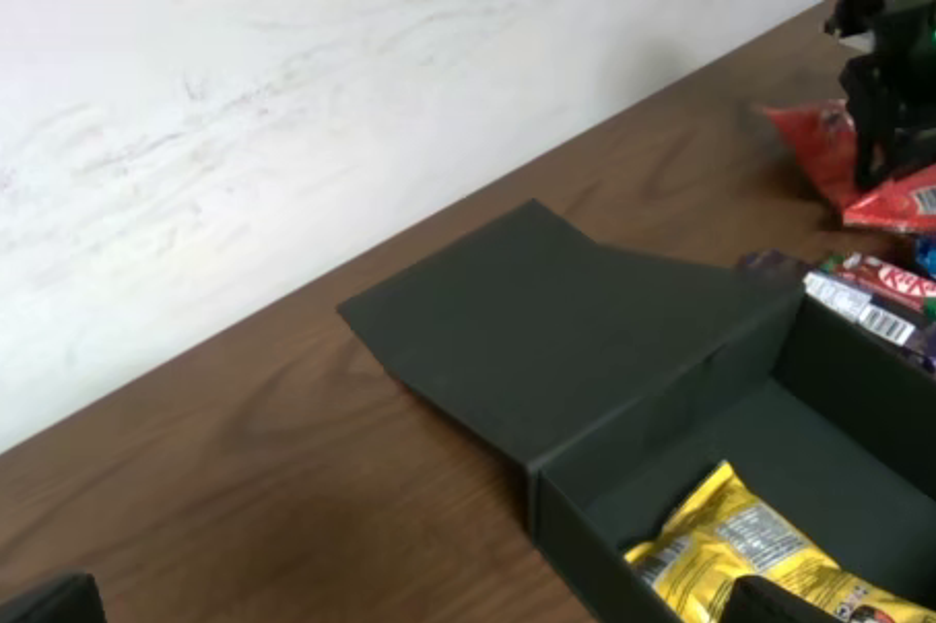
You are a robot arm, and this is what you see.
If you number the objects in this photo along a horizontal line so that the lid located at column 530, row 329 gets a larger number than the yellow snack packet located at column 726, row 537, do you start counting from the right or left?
right
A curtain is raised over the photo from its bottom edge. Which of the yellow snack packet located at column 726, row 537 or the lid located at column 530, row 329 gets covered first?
the yellow snack packet
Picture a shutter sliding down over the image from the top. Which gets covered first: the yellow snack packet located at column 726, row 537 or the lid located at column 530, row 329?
the lid
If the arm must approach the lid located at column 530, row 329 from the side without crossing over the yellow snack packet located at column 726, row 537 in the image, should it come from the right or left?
left
